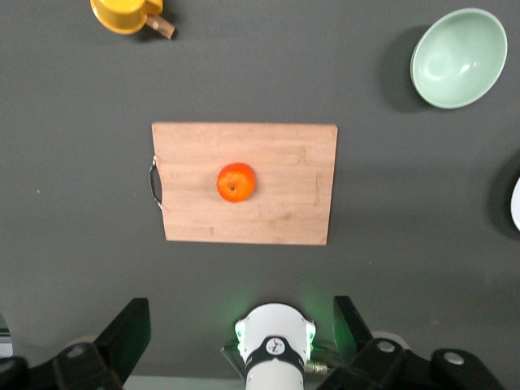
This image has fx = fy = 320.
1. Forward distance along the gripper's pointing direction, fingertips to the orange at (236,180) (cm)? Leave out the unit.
38.0
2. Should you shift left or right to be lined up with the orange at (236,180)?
left
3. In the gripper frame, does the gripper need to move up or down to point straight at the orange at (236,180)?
up
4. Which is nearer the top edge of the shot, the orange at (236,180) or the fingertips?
the orange at (236,180)
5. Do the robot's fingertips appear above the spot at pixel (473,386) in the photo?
yes
